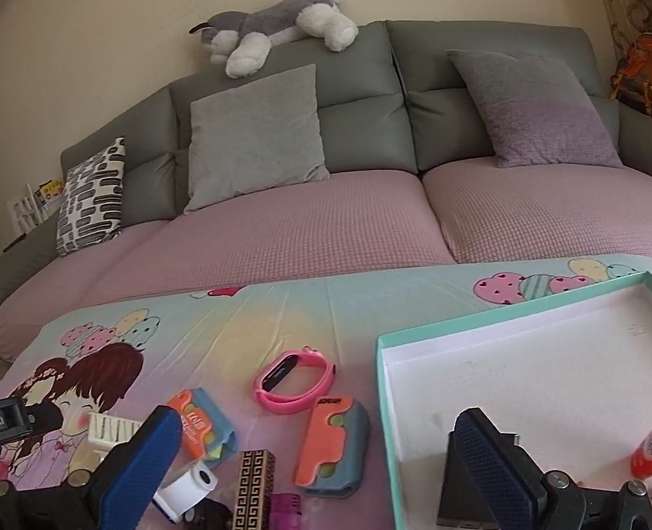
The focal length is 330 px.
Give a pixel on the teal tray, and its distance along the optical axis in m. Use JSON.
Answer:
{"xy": [512, 313], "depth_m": 0.230}

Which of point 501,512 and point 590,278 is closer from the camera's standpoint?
point 501,512

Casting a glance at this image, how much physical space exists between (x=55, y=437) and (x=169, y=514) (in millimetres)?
236

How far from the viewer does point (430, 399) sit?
209mm

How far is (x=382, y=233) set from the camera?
1.609ft

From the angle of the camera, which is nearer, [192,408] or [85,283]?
[192,408]

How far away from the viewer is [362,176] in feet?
2.633

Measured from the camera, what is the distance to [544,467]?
137 mm

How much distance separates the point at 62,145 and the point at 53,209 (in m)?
0.376

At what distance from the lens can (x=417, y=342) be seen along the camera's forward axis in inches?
9.38

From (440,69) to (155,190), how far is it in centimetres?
101.3

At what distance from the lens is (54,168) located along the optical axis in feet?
4.344

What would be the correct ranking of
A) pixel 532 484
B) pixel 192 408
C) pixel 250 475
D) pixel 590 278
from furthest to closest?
pixel 590 278 → pixel 192 408 → pixel 250 475 → pixel 532 484

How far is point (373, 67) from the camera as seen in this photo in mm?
883

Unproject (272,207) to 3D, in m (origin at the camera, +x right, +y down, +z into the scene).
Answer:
(-0.111, -0.121, 0.676)

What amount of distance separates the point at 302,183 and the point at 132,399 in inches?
25.25

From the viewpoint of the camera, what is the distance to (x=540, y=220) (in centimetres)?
41.8

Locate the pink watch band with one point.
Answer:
(296, 380)

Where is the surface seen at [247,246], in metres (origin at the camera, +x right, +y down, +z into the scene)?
(-0.131, -0.033, 0.541)
